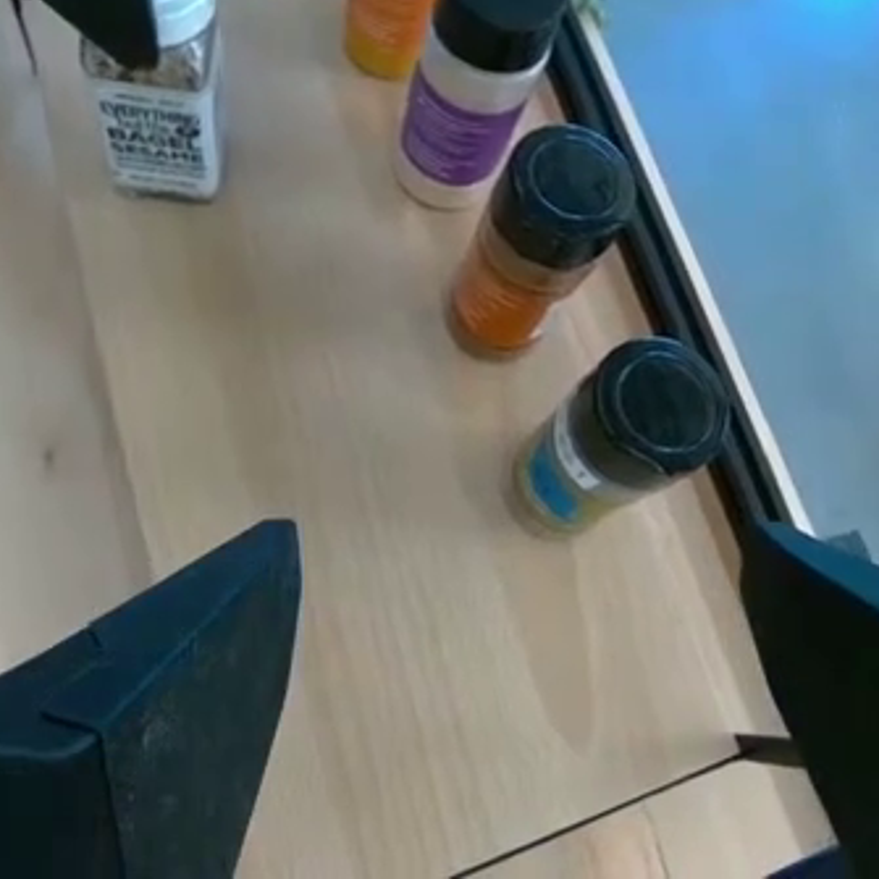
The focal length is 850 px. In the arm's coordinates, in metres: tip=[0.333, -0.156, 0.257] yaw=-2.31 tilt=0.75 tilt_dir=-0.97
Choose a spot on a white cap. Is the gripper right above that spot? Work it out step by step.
White cap: pixel (171, 1)
Going straight down, the gripper lands at: (346, 676)
Offset right in the image ≈ -0.075 m
Offset up in the image ≈ 0.193 m
Image right, in the arm's axes = (cos(yaw), sin(yaw)) = (cos(-2.31), sin(-2.31)) = (-0.674, -0.739)
Image up, in the arm's axes = (-sin(yaw), cos(yaw)) = (0.739, -0.674)
Move = offset right × image right + offset up × image up = -0.075 × (-0.674, -0.739) + 0.193 × (0.739, -0.674) = (0.193, -0.075) m
New position = tip + move = (0.333, -0.156) + (0.193, -0.075) = (0.526, -0.231) m
Length of the move = √(0.193² + (-0.075)²) = 0.207 m
Lined up (within 0.02 m)? 0.207 ≥ 0.02, so no
